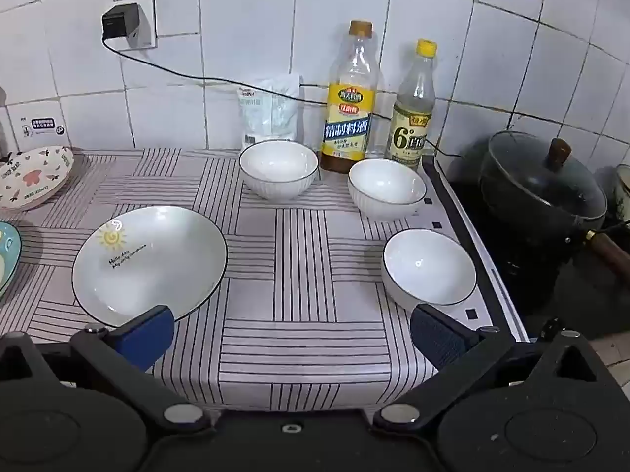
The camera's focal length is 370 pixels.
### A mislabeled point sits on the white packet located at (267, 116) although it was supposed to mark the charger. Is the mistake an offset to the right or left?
right

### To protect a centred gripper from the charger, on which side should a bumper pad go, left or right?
left

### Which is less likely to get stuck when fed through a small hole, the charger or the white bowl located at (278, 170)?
the charger

